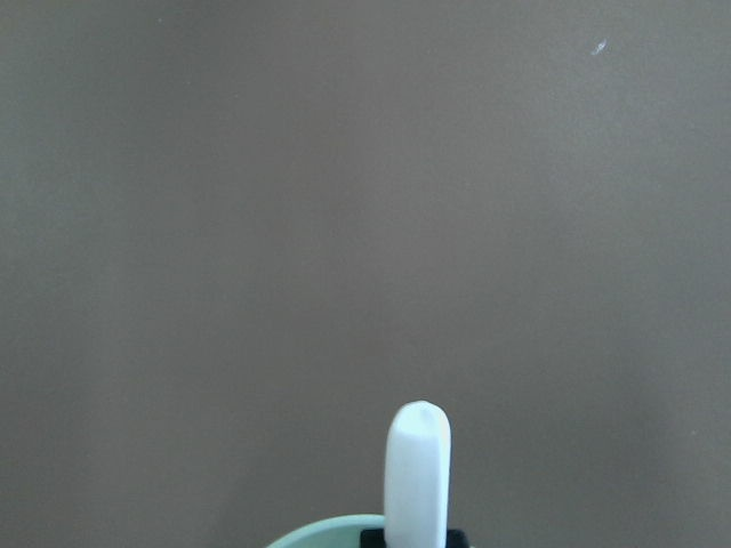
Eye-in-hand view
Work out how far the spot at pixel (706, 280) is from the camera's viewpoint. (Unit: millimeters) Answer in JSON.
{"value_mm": 222}
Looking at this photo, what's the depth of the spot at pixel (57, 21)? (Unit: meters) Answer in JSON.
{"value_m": 0.371}
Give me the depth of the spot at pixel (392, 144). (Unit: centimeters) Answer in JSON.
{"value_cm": 27.8}
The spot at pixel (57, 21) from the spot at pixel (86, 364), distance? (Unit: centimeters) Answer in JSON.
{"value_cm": 25.2}
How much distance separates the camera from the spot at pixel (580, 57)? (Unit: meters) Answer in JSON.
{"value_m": 0.265}
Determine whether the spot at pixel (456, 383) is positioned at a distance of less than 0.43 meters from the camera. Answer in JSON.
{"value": true}
